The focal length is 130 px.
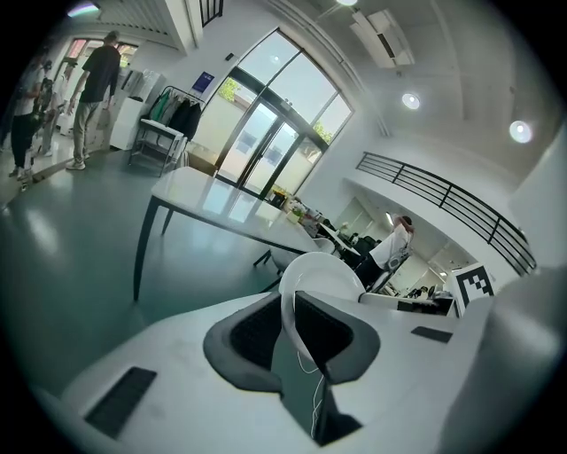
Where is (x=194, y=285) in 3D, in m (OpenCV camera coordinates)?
(-0.720, 0.459, 0.891)

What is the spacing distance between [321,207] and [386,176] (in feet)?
8.06

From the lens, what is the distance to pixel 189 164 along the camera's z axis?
7.799 ft

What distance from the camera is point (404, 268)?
534.6 centimetres

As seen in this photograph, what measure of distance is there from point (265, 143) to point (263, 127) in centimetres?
43.0

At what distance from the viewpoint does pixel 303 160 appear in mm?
4031

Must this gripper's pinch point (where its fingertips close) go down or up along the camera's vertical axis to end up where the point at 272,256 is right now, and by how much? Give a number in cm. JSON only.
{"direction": "down", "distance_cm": 20.2}

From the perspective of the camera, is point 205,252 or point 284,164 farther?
point 284,164

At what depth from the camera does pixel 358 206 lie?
578.5 cm

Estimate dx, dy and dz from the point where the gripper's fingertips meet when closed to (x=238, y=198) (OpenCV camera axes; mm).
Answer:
(-354, -268, 838)

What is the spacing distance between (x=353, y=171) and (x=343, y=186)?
68.7 centimetres

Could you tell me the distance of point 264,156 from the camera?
347.6 cm

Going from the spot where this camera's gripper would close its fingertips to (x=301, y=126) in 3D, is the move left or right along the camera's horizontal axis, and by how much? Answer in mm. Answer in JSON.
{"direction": "right", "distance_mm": 454}

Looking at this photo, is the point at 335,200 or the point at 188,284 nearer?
the point at 188,284

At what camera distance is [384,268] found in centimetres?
154.5

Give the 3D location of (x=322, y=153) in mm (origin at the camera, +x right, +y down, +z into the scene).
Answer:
(1248, -2457, 4072)

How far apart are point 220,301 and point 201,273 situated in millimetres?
298

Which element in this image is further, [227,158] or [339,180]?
[339,180]

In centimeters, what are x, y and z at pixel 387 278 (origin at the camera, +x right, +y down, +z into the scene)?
(137.5, 69.9, 148.6)

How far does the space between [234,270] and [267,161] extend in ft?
10.73

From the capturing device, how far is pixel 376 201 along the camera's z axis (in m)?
4.83

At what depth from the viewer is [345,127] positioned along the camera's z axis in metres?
3.60

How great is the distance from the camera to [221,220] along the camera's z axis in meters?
0.57

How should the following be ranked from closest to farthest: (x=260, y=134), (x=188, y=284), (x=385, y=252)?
(x=188, y=284)
(x=385, y=252)
(x=260, y=134)

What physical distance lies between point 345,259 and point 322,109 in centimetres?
434.6

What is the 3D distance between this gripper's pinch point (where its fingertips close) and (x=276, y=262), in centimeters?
101.3

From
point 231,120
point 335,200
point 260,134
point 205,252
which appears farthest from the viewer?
point 335,200
